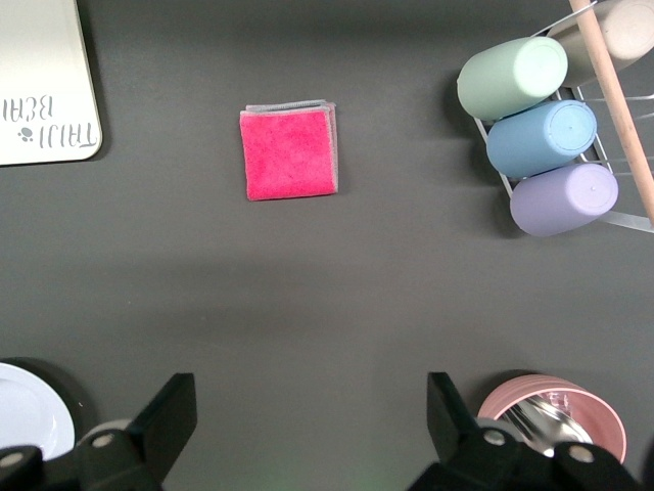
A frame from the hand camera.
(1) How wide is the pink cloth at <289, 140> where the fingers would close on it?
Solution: 12.0 centimetres.
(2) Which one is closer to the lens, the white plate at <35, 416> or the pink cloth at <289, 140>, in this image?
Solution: The pink cloth.
